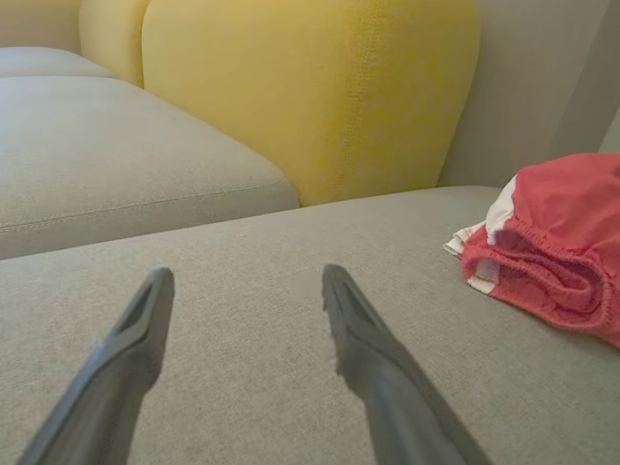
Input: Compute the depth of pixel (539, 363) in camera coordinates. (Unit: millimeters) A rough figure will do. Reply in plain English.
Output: Approximately 276 millimetres.
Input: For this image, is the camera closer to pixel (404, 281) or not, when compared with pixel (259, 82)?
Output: Yes
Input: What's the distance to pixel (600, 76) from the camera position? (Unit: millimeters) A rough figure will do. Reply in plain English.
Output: Looks like 701 millimetres.
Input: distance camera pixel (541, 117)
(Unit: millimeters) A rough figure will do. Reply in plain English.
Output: 721 millimetres, roughly.
